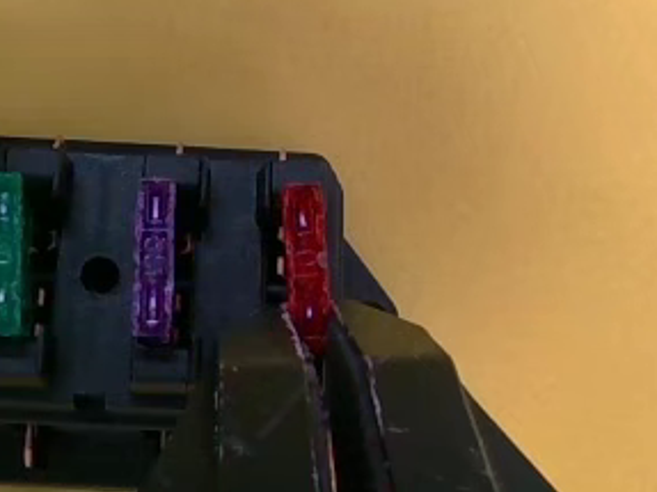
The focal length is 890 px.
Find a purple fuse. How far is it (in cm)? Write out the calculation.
Pixel: (152, 326)
Opposite edges: (152, 342), (156, 179)
Size in pixels = √((156 - 152)² + (342 - 179)²) = 163 px
True size ≈ 2.3 cm
Depth = focal length · true size / size in pixels = 890 · 2.3 / 163 = 12.6 cm
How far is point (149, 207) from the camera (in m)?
0.12
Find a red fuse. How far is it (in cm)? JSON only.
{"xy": [305, 211], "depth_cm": 11.4}
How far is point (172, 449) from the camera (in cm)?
7.4
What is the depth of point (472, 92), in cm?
14.8
